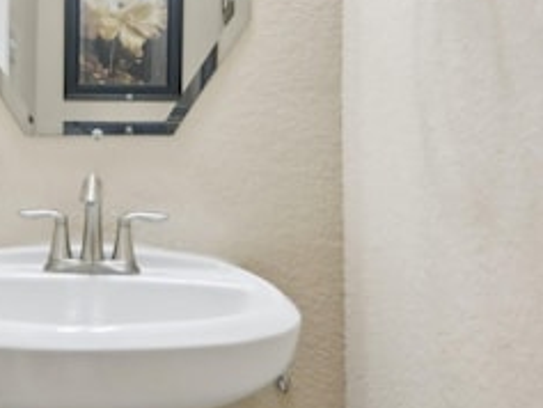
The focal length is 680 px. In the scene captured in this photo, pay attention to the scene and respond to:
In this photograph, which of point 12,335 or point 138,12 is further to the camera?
point 138,12

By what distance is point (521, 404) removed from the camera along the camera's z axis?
0.69 metres

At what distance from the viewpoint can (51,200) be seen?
1.09 m

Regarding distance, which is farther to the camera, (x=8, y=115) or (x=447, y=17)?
(x=8, y=115)

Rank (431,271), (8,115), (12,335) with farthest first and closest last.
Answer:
(8,115) > (431,271) > (12,335)

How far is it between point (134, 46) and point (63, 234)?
338mm

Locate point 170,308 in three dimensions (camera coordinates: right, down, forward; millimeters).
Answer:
(-150, 150, 1011)

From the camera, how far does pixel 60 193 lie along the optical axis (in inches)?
43.2

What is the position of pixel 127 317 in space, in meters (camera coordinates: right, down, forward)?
(-0.21, 0.17, 1.01)

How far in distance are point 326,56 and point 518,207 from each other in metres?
0.55

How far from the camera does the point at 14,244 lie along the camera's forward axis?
1.09 m

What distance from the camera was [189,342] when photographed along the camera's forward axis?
2.45ft

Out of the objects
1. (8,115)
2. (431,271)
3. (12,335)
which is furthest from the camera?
(8,115)

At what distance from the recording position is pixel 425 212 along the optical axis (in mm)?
884

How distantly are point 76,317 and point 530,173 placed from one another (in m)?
0.63

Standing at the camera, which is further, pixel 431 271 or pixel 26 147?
pixel 26 147

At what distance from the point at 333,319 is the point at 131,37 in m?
0.57

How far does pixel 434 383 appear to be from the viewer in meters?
0.87

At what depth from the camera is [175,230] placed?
1.14 meters

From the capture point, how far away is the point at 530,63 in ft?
2.13

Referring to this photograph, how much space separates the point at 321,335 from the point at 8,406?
58 cm

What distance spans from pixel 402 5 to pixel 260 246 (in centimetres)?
44

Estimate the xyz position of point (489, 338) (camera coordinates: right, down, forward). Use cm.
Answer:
(20, 12, 75)
